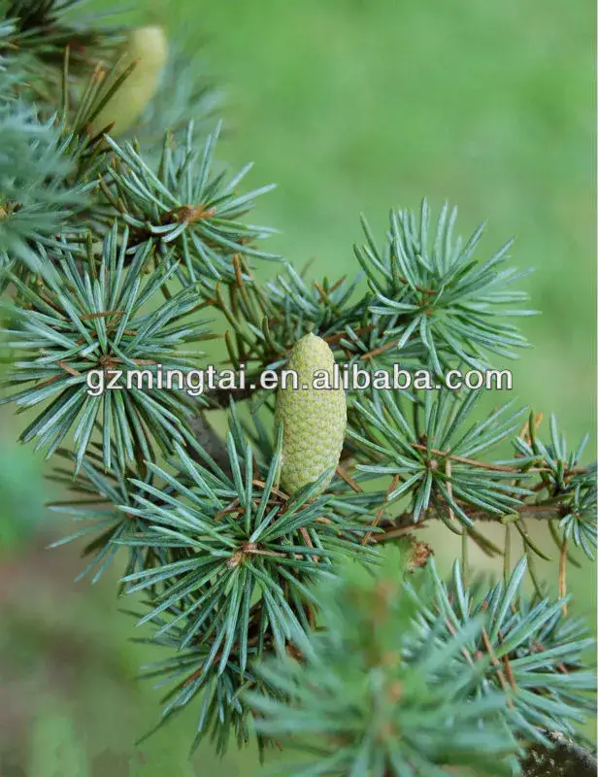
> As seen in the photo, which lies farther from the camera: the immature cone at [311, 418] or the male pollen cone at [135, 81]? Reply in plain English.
I think the male pollen cone.
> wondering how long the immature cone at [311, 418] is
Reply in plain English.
1.7 inches, roughly.
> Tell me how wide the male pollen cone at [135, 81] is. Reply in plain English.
That'd be about 0.6 inches.
